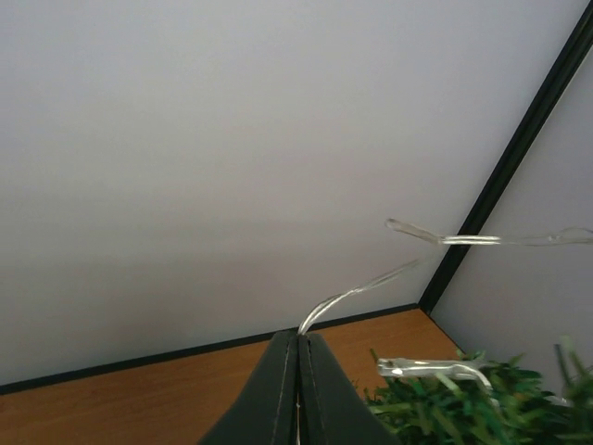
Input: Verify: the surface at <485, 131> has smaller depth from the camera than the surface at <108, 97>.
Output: no
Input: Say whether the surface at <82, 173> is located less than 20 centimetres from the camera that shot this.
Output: no
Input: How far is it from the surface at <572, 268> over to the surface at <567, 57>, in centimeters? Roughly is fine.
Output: 39 centimetres
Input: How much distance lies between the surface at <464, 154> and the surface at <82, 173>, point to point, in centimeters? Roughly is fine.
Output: 63 centimetres
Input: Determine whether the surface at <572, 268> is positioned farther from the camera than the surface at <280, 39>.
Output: yes
